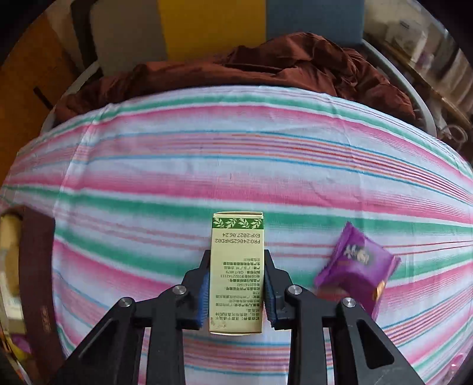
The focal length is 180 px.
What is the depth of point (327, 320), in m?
0.064
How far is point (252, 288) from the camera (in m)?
0.090
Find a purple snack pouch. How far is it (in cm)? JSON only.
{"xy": [358, 266], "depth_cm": 9.4}
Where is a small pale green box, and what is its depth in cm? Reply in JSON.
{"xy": [236, 272], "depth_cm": 9.2}
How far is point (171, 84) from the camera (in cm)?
19.6
